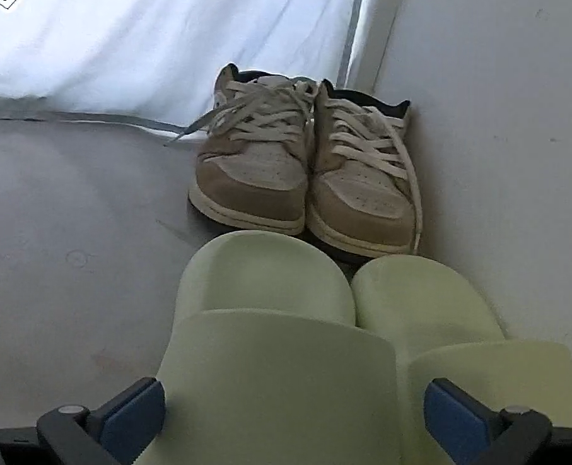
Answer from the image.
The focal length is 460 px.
Q1. Would you say the spot at (18, 101) sits under 30 centimetres away from the camera?
A1. Nope.

Q2. In the actual world, the spot at (256, 124) is how far from the spot at (305, 164)?
A2. ~4.9 centimetres

Q3. How much distance lies between the spot at (186, 101) and the spot at (45, 275), point to point?
A3. Roughly 37.1 centimetres.

Q4. Compute the depth of the spot at (45, 275) in camera coordinates.
A4. About 23.0 centimetres from the camera.

Q5. At what distance from the camera does the spot at (448, 416) appear?
A5. Approximately 10.8 centimetres.

Q6. distance camera the spot at (253, 60)
A6. Around 54.2 centimetres.

Q7. Please tell me the depth of the spot at (186, 101) as seen from the camera.
A7. Estimated at 55.4 centimetres.

Q8. how far is it the spot at (448, 416) to the spot at (253, 60)
A8. Straight line: 51.0 centimetres.

